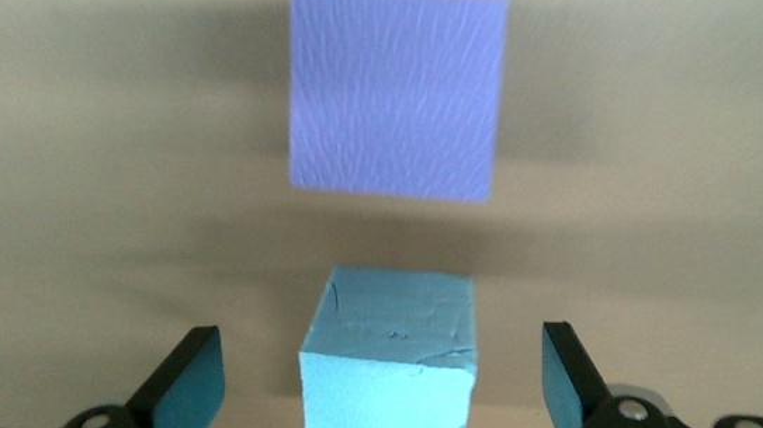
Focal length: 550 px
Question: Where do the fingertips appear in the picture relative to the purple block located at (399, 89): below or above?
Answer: below

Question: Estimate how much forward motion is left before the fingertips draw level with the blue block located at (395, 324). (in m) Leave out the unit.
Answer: 0.028

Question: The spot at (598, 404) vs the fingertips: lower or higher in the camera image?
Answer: lower

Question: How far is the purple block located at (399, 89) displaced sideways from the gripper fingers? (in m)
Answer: 0.005 to the right

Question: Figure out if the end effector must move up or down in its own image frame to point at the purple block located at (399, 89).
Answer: up

